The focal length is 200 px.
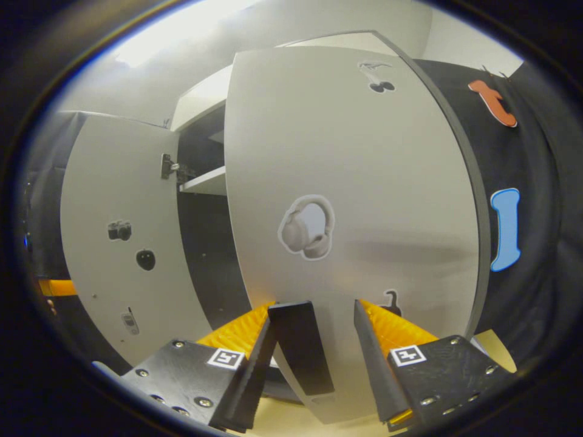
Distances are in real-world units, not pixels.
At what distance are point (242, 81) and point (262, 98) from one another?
2.24 inches

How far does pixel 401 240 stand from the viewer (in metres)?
0.151

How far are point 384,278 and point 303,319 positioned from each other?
81 mm

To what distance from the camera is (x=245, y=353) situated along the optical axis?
76mm

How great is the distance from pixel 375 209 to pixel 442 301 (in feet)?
0.442

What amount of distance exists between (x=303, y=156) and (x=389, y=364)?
18.1 cm

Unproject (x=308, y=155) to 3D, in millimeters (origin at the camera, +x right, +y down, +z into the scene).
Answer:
(14, -65, 167)

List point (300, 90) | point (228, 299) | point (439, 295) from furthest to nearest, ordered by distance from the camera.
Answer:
point (228, 299) → point (300, 90) → point (439, 295)

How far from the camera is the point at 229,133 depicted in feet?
0.592

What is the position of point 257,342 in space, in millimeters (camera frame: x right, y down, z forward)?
(-22, 79, 89)

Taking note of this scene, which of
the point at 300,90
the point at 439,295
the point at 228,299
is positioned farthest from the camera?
the point at 228,299

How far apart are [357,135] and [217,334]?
21.2 centimetres

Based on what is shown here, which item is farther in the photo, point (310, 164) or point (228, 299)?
point (228, 299)

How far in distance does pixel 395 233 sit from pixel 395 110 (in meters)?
0.148

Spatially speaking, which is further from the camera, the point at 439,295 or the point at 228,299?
the point at 228,299

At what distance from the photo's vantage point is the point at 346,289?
0.155 m

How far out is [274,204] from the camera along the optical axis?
169mm

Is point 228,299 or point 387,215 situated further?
point 228,299

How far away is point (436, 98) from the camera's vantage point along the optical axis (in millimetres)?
148

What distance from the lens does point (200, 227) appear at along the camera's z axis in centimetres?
41.9

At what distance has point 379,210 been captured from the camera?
0.512 ft

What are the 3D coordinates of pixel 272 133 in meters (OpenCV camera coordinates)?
(-0.020, -0.093, 0.173)

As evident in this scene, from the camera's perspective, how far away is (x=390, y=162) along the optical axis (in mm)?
156
